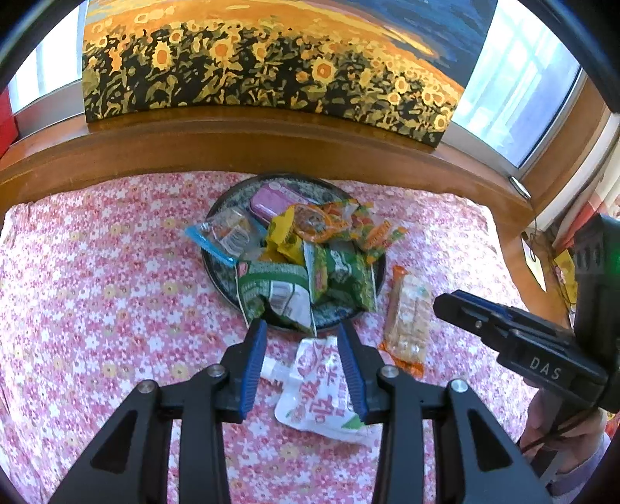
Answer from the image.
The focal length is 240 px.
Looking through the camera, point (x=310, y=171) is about 25.9 cm away.
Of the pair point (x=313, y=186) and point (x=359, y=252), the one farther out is point (x=313, y=186).
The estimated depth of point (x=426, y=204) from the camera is 31.2 cm.
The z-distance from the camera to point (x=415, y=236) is 28.4 cm.
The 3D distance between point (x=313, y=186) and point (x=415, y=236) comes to 14.8 cm.
